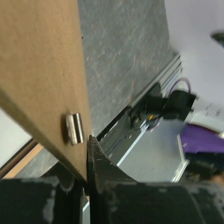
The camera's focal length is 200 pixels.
distance from camera to the metal clip at (74, 128)?
8.2 centimetres.
Compare the depth of the spot at (105, 171) and the spot at (144, 154); which is closer to the camera?
The spot at (105, 171).
For the spot at (222, 87) and the spot at (141, 157), whose distance to the camera is larger?
The spot at (222, 87).
Depth estimate for the spot at (164, 169), please.
89.2 centimetres.
Tell me how far it is between the spot at (141, 157) and the metal clip at (74, 128).
67.1 centimetres.
Does the spot at (173, 140) lie beyond 200 centimetres of the camera? (yes/no)
No.
